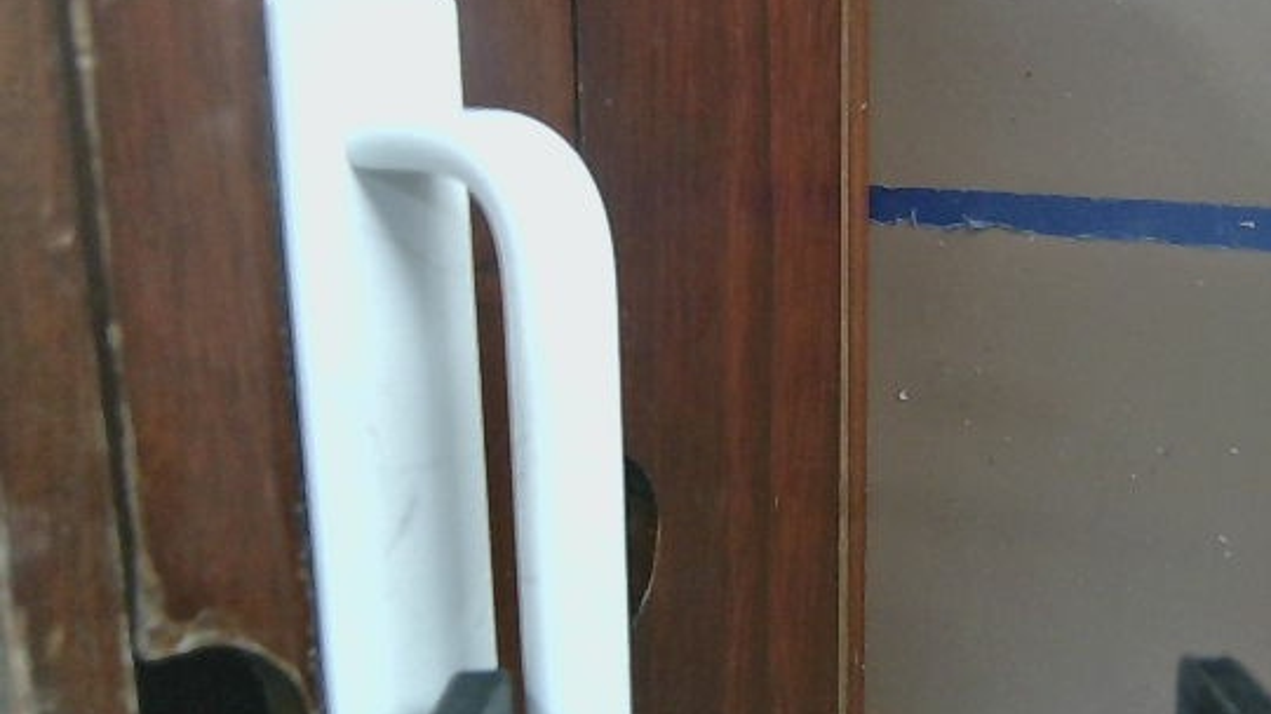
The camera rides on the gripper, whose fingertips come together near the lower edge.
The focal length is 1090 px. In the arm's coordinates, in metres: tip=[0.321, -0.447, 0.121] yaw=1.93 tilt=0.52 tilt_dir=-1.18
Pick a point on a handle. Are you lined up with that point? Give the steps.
Handle: at (384, 151)
Spot straight below the gripper: (1060, 469)
Gap right in the picture ≈ -0.039 m
Gap up in the picture ≈ 0.079 m
Picture right, in the arm's axes = (cos(yaw), sin(yaw)) = (cos(1.93), sin(1.93)) = (-0.352, 0.936)
Picture up, in the arm's axes = (-sin(yaw), cos(yaw)) = (-0.936, -0.352)
Move = gap right × picture right + gap up × picture up = -0.039 × (-0.352, 0.936) + 0.079 × (-0.936, -0.352) = (-0.060, -0.064) m
Target = tip + move = (0.321, -0.447) + (-0.060, -0.064) = (0.261, -0.511) m
Distance to move = √((-0.060)² + (-0.064)²) = 0.088 m
Lined up (within 0.02 m)? 0.088 ≥ 0.02, so no
